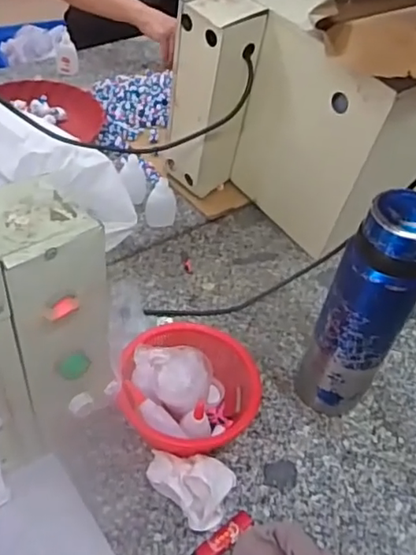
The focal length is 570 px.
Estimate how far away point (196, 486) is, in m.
0.54
